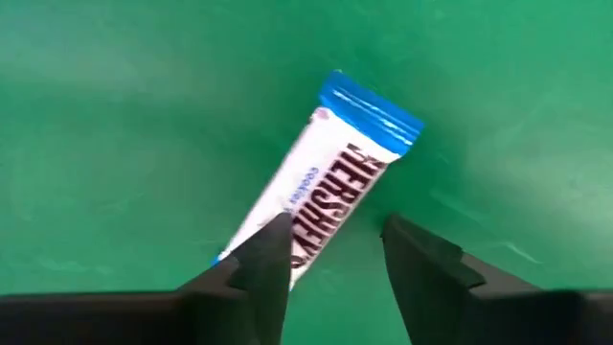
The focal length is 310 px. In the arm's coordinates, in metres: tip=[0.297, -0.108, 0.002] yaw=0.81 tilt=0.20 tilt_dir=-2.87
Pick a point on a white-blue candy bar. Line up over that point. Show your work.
White-blue candy bar: pixel (321, 186)
Going straight down, the gripper lands at: (341, 225)
Gap right in the image: about -0.007 m
Gap up in the image: about 0.017 m
Image right, in the arm's axes = (cos(yaw), sin(yaw)) = (cos(0.81), sin(0.81)) = (0.689, 0.724)
Image up, in the arm's axes = (-sin(yaw), cos(yaw)) = (-0.724, 0.689)
Move = gap right * image right + gap up * image up = -0.007 * (0.689, 0.724) + 0.017 * (-0.724, 0.689) = (-0.017, 0.007) m
Target = tip + move = (0.297, -0.108) + (-0.017, 0.007) = (0.280, -0.101) m
Length of the move = sqrt((-0.017)^2 + 0.007^2) = 0.018 m
Lined up before the move (within 0.02 m)? 0.018 < 0.02, so yes
